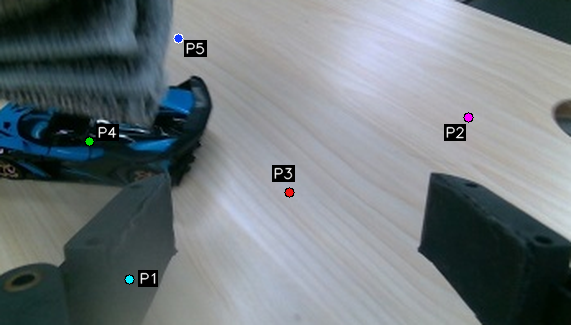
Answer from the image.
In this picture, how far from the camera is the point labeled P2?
24.9 centimeters
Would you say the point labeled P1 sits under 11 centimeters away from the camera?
Yes
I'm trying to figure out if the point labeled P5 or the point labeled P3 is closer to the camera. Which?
The point labeled P3
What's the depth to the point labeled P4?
19.4 centimeters
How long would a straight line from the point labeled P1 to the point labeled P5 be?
27.7 centimeters
